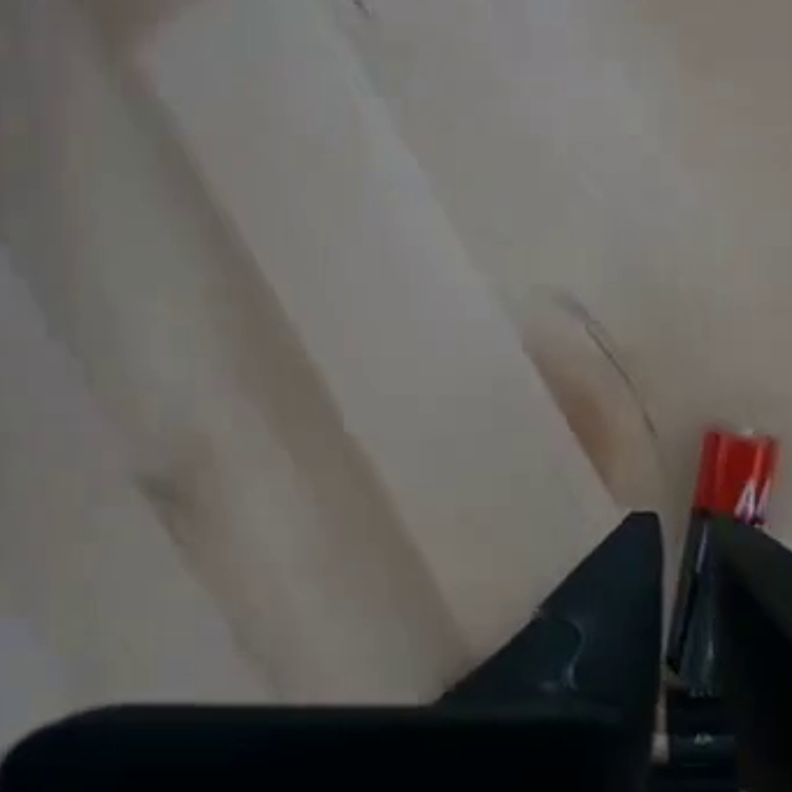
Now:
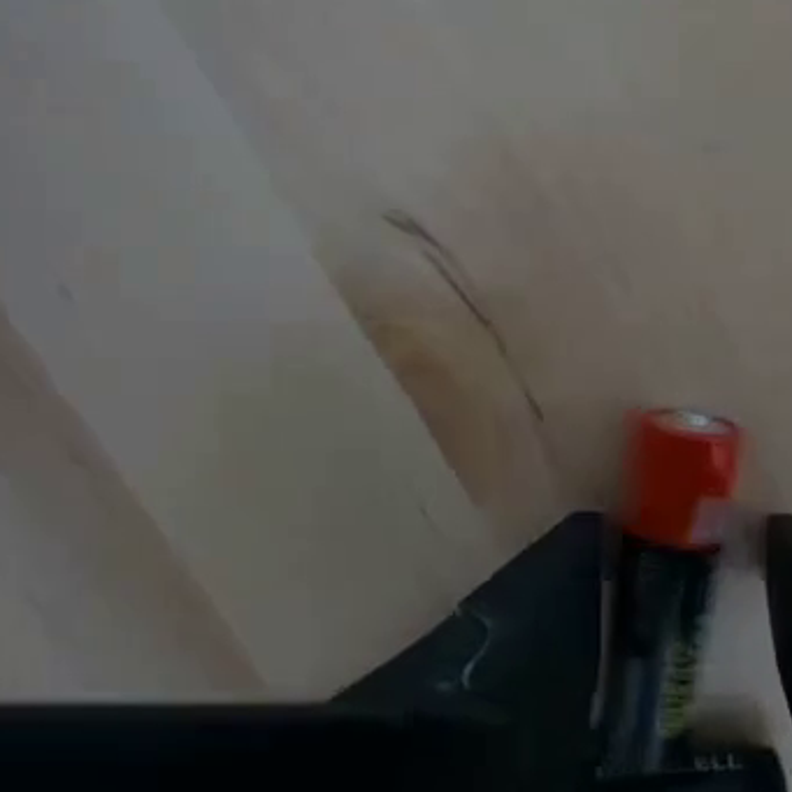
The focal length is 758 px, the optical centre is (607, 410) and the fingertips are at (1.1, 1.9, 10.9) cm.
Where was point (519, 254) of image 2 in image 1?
[644, 321]
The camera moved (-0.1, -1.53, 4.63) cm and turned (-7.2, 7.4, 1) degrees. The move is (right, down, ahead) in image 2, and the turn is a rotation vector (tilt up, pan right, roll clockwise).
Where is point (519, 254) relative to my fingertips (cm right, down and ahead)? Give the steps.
Match in image 1: (644, 321)
Lens distortion: small
Corrected for the turn = (644, 321) rotated by (7.2, -7.4, -1) degrees = (543, 222)
Shift in y = 222 - 254 = -32 px
Pixels from centre = 222 - 410 = -188 px
Depth = (focal length × move down - pixels from centre × move ahead) / shift = (758 × (-1.53) - (-188) × 4.63) / (-32) = (-1159.74 - (-870.44)) / (-32) = -289.3 / (-32) = 9.0 cm
Right of the camera = (x - centre x) × depth / focal length = (519 - 607) × 9.0 / 758 = -1.0 cm
Down from the camera = (y - centre y) × depth / focal length = (254 - 410) × 9.0 / 758 = -1.9 cm
Offset = (right, down, depth) - fingertips = (-1.0, -1.9, 9.0) - (1.1, 1.9, 10.9) = (-2.1, -3.8, -1.9) cm
Between the fingers? no
